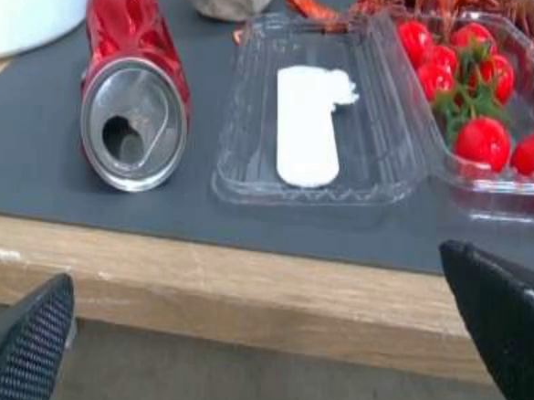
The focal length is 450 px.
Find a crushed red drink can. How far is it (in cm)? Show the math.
Pixel: (136, 90)
Edge pixels: (84, 77), (186, 83)
Size in pixels = sqrt((186 - 84)**2 + (83 - 77)**2) = 102 px
Physical size ~ 5.1 cm
Depth = focal length * physical size / size in pixels = 450 * 5.1 / 102 = 22.5 cm
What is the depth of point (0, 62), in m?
0.352
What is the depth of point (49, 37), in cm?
37.1
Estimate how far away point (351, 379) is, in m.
1.099
